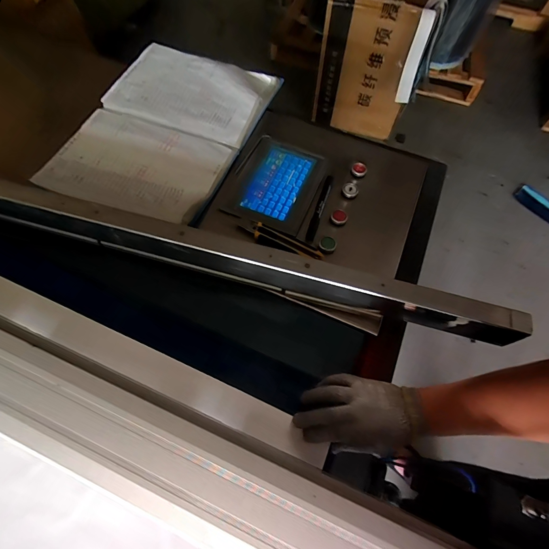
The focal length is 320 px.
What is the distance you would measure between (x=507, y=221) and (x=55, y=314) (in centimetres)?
170.8

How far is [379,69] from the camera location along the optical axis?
1.392m

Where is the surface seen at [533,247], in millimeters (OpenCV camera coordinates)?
(1119, -115, 1365)

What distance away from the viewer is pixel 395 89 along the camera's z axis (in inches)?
56.16

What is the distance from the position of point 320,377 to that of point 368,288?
143 millimetres

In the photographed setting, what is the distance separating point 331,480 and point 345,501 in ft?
0.085

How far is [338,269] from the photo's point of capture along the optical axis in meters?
0.412

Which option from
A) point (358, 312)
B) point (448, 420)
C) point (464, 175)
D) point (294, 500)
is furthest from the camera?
point (464, 175)

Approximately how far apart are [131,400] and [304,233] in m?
0.346

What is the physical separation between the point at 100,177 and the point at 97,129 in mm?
122

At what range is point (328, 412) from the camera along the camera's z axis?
39.6 cm

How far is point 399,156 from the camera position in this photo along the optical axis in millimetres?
620

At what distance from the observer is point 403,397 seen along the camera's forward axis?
418 mm

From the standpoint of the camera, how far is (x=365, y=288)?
1.313 ft

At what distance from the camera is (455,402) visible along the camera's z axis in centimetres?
37.4

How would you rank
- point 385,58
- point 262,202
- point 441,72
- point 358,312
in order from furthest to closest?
point 441,72, point 385,58, point 262,202, point 358,312

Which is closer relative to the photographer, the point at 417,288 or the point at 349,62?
the point at 417,288

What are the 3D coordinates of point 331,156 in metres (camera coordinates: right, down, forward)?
(0.110, -0.228, 0.610)

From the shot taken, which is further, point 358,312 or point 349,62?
point 349,62

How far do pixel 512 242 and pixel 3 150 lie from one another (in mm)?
1799

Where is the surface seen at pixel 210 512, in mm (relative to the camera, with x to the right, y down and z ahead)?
(-54, 202, 269)

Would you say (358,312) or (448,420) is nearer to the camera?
(448,420)

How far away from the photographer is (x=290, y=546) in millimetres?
260
